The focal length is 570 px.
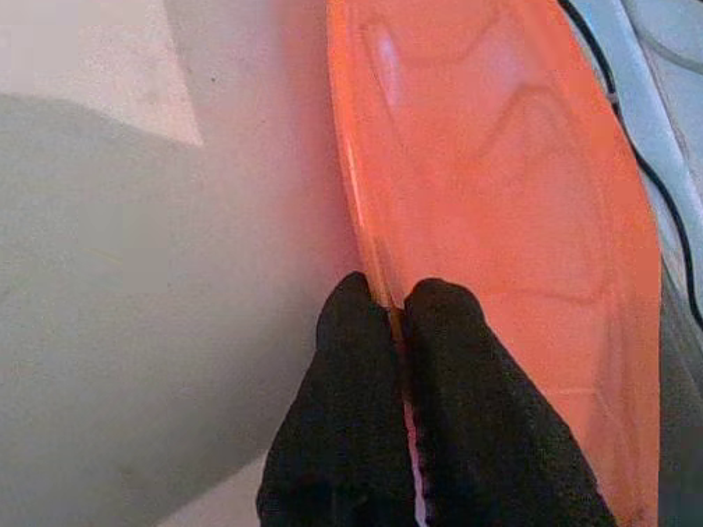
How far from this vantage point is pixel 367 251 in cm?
9.4

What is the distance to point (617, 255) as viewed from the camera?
21.2 cm

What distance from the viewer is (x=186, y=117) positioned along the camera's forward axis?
99 mm

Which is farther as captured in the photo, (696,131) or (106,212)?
(696,131)

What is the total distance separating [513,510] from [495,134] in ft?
0.445

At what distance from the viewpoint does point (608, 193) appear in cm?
21.3

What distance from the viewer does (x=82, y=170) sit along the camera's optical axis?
0.086m

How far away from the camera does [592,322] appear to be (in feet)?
0.626

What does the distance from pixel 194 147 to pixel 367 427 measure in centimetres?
6.0

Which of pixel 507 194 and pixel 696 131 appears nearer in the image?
pixel 507 194

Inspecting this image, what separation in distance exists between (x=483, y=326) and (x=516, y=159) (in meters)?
0.113

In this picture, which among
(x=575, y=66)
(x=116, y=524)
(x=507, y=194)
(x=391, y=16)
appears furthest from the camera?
(x=575, y=66)

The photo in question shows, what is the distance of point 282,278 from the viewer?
102 millimetres

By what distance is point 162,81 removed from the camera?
0.322ft

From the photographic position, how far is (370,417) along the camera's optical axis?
2.54 inches

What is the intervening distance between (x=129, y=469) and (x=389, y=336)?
41 mm

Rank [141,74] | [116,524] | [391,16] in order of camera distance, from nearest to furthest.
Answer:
[116,524] < [141,74] < [391,16]

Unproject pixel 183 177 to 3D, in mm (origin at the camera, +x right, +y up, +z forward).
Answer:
(-28, 14, 95)

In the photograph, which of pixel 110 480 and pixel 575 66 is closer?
pixel 110 480

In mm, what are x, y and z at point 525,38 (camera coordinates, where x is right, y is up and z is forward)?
(59, 76, 190)

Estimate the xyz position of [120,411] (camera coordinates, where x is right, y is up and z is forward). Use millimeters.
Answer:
(-33, -21, 79)

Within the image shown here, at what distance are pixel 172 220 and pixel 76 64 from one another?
0.094 ft
